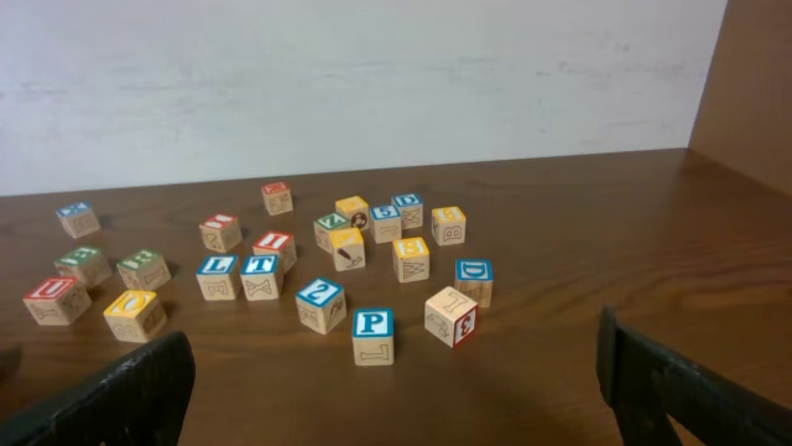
Operator: Must the jaws be moved left so they line up with the red-faced cube seen at <56, 301>? True or false?
Robot: True.
Operator: Does the yellow-faced cube seen at <136, 317> lie on the left-hand or right-hand side of the gripper?
Robot: left
Operator: Can you tell how far the red-faced cube seen at <56, 301> is from the camera in cm? Roughly is fine.
Robot: 34
